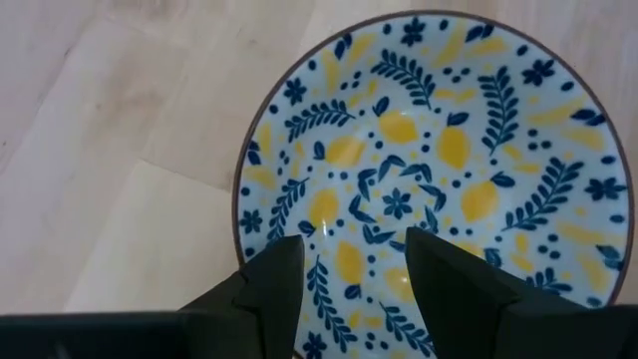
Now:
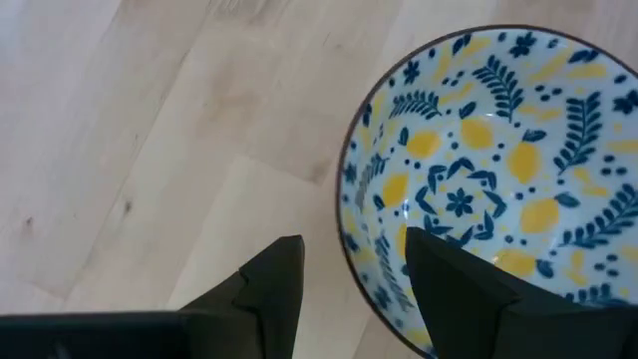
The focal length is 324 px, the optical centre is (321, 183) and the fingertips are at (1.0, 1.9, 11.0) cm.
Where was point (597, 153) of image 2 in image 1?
[521, 128]
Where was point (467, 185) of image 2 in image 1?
[401, 184]
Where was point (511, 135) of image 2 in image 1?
[435, 121]
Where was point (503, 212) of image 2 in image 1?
[444, 204]
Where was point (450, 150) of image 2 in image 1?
[375, 150]
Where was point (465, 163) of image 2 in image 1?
[394, 160]
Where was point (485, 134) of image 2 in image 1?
[408, 125]
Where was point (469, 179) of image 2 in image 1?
[402, 177]
